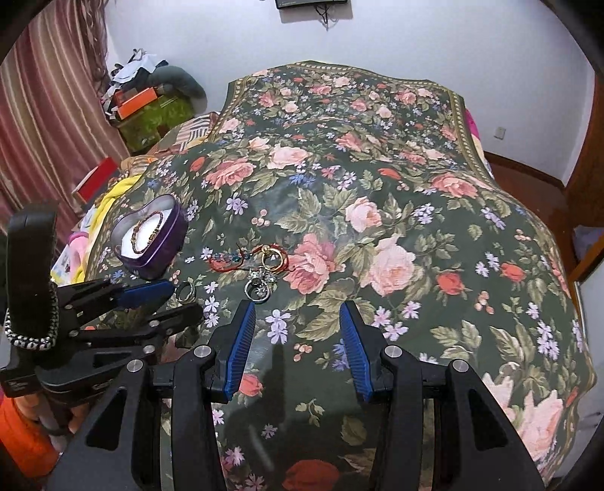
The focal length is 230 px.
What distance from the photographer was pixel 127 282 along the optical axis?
211 mm

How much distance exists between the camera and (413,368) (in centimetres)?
6.6

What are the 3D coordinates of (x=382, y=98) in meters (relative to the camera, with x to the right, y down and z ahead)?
(0.242, -0.416, 0.510)

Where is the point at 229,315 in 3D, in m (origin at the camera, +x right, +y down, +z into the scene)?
(-0.053, 0.053, 0.180)

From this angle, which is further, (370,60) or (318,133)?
(370,60)

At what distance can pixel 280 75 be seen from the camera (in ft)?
1.899

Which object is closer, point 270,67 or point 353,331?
point 353,331

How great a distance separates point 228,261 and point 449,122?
2.241ft

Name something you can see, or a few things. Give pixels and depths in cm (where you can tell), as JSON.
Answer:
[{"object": "dark green floral cover", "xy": [377, 181], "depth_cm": 21.9}, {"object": "braided red-and-gold bracelet", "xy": [145, 230]}, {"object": "purple heart-shaped tin", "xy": [171, 223], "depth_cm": 22.5}, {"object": "gold ring", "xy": [273, 260]}, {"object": "plain silver ring", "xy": [185, 292]}, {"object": "striped curtain", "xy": [56, 113]}]

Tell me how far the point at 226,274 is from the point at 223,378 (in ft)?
0.495

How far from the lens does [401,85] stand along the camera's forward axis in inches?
20.42

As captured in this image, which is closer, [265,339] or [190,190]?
[265,339]

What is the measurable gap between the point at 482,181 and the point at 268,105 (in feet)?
1.847

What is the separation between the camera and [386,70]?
0.999 meters

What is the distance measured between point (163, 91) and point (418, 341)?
5.909ft

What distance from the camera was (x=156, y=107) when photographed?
1.148 meters

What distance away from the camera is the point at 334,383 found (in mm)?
113

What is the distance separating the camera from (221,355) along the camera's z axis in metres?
0.076
